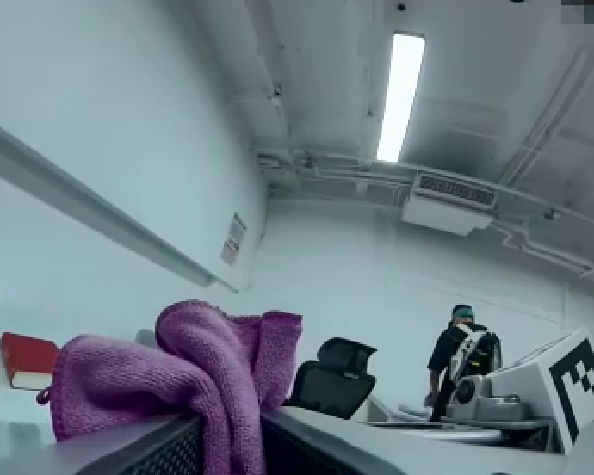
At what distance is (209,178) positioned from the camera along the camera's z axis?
216.8 centimetres

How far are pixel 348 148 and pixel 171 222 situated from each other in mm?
2114

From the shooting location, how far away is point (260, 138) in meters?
2.87

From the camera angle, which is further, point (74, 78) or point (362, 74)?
point (362, 74)

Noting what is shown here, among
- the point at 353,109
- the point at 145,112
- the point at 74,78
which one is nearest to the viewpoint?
the point at 74,78

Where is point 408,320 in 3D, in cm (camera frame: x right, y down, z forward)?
(132.8, 91.7, 294.4)

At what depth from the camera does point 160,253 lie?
186.0cm

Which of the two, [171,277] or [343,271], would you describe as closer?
[171,277]

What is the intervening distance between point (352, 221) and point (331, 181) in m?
0.61

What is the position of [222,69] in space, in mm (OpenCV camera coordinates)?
(-563, -1497, 2088)

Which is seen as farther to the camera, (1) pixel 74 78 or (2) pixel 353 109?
(2) pixel 353 109

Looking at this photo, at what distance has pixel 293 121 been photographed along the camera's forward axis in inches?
107.80

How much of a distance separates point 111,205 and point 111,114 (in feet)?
1.65

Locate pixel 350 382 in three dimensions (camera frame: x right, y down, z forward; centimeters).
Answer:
(30.3, 72.2, 122.4)

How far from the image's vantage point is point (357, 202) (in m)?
3.57

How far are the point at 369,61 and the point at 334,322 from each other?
2.59 metres

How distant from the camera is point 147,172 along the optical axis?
143.9 cm

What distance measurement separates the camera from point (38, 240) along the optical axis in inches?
34.60

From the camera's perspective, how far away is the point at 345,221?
3.54 meters

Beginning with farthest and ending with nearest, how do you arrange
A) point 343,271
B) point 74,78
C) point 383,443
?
point 343,271 > point 74,78 > point 383,443

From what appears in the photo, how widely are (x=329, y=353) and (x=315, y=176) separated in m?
2.56

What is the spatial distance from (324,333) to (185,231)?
1.97m

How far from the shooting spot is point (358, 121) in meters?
2.62
